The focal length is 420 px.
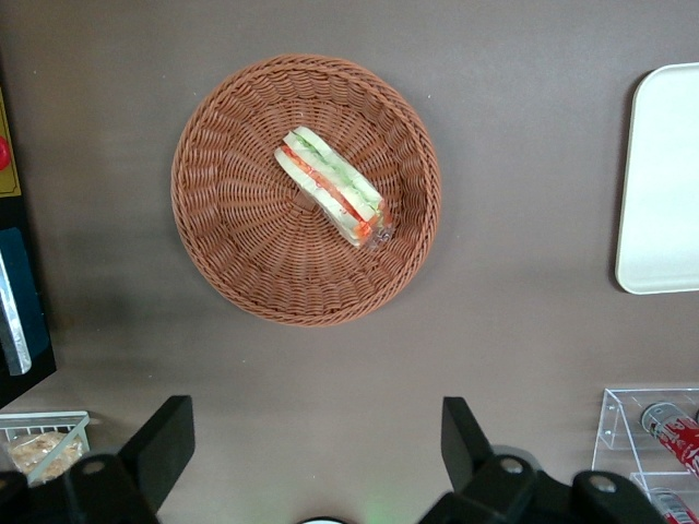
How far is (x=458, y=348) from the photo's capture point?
56.6 centimetres

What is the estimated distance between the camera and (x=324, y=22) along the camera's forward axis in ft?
1.498

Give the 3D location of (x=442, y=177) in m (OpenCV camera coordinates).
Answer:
(0.107, -0.107, 0.502)

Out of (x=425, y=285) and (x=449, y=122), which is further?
(x=425, y=285)

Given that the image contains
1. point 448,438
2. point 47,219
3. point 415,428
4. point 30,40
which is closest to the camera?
point 448,438

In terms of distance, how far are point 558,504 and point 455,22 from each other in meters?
0.484

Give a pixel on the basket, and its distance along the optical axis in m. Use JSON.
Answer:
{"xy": [246, 218], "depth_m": 0.508}

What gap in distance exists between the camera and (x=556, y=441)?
1.988 ft

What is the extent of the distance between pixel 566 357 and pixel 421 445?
237mm

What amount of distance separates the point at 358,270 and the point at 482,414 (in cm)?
27.9

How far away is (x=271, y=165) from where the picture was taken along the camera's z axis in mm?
483

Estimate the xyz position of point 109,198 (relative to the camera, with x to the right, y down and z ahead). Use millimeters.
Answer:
(-297, -85, 515)

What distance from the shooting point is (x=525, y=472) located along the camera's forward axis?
0.334 ft

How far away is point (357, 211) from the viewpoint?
0.394 m

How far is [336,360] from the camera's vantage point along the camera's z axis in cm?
57.4

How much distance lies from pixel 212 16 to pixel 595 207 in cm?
49.2

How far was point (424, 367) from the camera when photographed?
1.885 ft

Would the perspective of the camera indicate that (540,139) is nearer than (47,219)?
Yes
